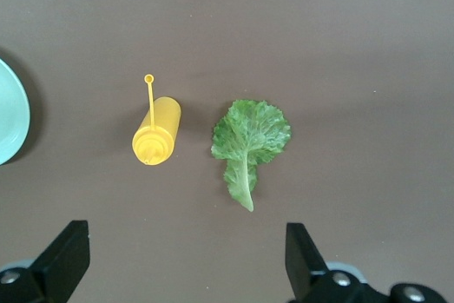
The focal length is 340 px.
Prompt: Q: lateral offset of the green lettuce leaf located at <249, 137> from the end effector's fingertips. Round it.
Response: 7 cm to the right, roughly.

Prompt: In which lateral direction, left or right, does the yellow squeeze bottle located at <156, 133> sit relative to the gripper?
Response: For the yellow squeeze bottle located at <156, 133>, it's left.

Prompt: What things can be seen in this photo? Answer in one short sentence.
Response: There is a yellow squeeze bottle, a green lettuce leaf, part of a light turquoise round object and two black gripper fingers on a greyish-brown surface.

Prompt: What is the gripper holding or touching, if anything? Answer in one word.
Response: Nothing

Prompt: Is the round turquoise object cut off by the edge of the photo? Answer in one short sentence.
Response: Yes, the left edge of the photo cuts it off.

